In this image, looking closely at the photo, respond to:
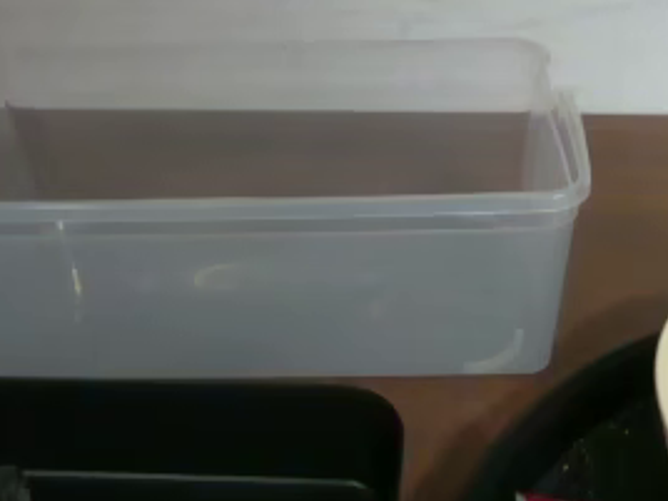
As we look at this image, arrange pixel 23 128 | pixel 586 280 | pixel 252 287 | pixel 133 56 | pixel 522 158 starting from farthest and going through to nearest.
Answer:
pixel 133 56 > pixel 23 128 > pixel 522 158 > pixel 586 280 > pixel 252 287

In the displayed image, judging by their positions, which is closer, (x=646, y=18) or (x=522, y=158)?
(x=522, y=158)

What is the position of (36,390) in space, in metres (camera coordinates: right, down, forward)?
(-0.107, 0.050, 0.312)

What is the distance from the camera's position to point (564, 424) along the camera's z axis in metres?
0.314

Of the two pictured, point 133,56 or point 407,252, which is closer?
point 407,252

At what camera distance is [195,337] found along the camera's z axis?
0.355 m

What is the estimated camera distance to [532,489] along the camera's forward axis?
0.298 meters

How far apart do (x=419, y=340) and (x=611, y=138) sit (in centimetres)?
29.3

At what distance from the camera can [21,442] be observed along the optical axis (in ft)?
1.067

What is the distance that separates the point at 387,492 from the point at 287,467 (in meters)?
0.041

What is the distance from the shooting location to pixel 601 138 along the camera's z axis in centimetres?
55.9

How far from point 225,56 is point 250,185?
79 millimetres

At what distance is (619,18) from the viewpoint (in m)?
0.550

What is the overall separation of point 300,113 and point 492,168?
119mm

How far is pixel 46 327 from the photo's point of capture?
14.11 inches

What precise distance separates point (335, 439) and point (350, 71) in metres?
0.228

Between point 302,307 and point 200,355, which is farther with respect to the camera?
point 200,355

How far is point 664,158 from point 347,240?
1.027 ft

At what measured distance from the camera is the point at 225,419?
307 millimetres

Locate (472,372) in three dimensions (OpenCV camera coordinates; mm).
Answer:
(63, 54, 358)

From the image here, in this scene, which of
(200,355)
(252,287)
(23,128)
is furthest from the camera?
(23,128)

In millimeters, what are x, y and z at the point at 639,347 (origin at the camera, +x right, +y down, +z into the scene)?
(133, 42, 340)

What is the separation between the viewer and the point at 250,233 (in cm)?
31.1
